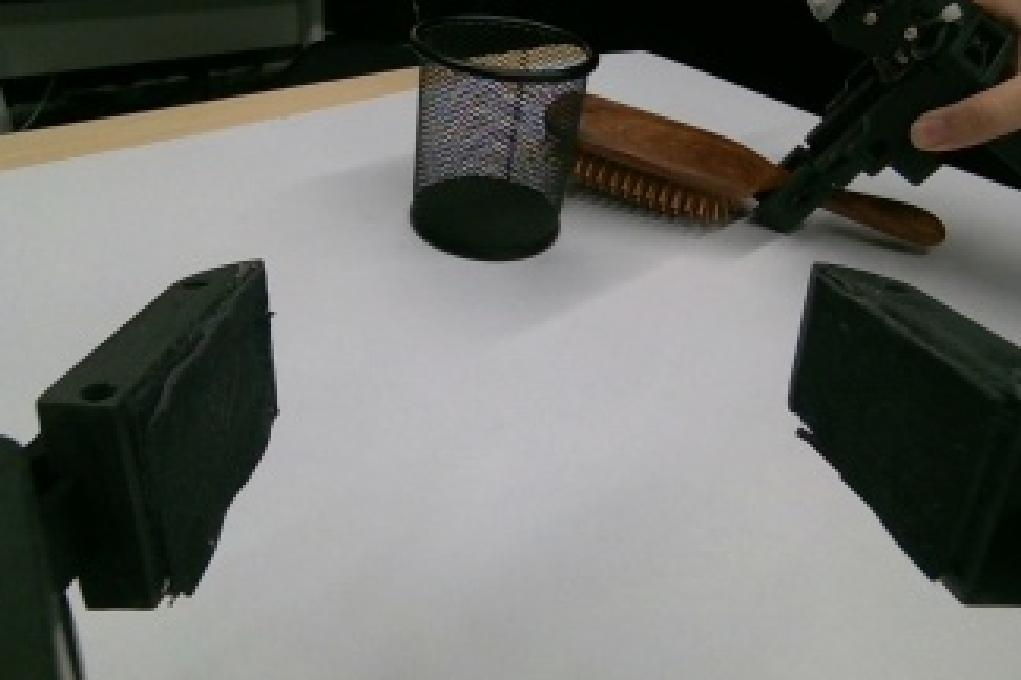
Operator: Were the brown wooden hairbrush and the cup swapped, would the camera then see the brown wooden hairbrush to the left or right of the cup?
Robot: Left.
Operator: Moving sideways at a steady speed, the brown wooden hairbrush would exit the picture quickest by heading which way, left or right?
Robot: Right.
